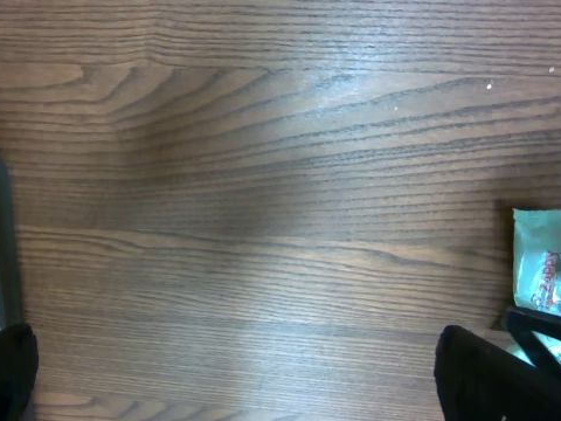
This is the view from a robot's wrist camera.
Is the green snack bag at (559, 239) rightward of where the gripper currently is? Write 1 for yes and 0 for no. 1
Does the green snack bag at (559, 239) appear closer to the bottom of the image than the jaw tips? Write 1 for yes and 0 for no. 0
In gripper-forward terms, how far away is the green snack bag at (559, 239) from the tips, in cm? 14.7
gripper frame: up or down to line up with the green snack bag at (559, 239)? down
